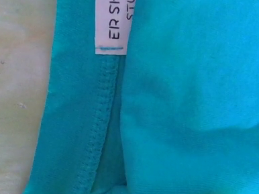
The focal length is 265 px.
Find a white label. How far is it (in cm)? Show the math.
Pixel: (119, 2)
Endpoints: (95, 4), (134, 5)
Size in pixels = sqrt((134 - 95)^2 + (5 - 4)^2) = 39 px
Physical size ≈ 1.3 cm
Depth = focal length * physical size / size in pixels = 265 * 1.3 / 39 = 8.8 cm
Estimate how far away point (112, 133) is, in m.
0.098
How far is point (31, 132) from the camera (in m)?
0.092
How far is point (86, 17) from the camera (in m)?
0.088
